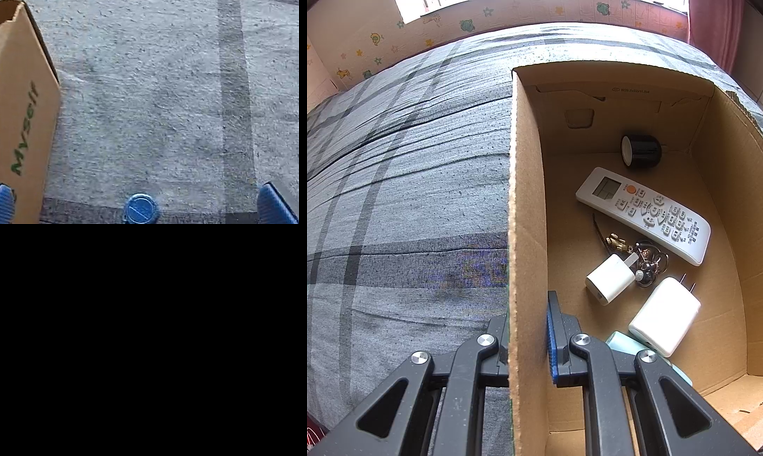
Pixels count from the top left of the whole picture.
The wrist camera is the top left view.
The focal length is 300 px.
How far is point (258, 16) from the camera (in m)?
0.319
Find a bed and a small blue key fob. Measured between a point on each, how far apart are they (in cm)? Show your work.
Bed: at (191, 4), depth ~ 32.5 cm
Small blue key fob: at (141, 213), depth ~ 22.3 cm
Offset across the image ~ 20.6 cm
Depth offset = 32.5 - 22.3 = 10.2 cm
Straight-line distance = sqrt(offset across the image**2 + depth offset**2) = sqrt(20.6**2 + 10.2**2) = 23.0 cm
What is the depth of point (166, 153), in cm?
24.7
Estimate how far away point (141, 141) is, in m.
0.252
